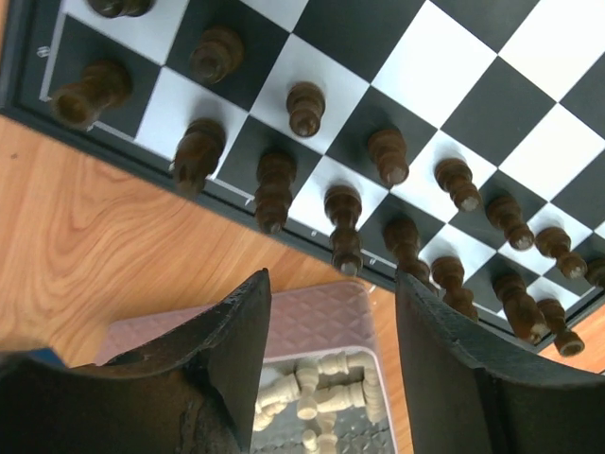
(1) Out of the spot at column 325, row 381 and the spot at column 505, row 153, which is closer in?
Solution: the spot at column 505, row 153
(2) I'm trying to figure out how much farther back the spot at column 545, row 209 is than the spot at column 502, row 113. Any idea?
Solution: 2.7 centimeters
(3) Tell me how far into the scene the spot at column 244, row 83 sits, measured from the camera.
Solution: 16.1 centimeters
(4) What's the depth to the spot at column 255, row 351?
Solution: 12.0 centimeters
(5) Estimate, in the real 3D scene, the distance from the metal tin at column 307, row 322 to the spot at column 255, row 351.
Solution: 11.0 centimeters
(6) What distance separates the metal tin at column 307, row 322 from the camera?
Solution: 22.8 centimeters
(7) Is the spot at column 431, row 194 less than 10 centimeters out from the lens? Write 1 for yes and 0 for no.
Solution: 0
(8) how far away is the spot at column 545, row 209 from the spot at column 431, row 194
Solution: 6.0 centimeters
